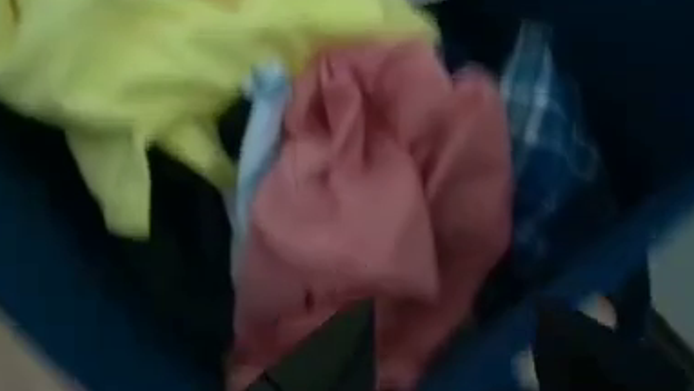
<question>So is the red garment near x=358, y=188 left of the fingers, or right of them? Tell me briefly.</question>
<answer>The red garment is positioned to the gripper's left.</answer>
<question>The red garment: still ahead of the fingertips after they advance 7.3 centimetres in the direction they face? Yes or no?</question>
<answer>Yes.</answer>
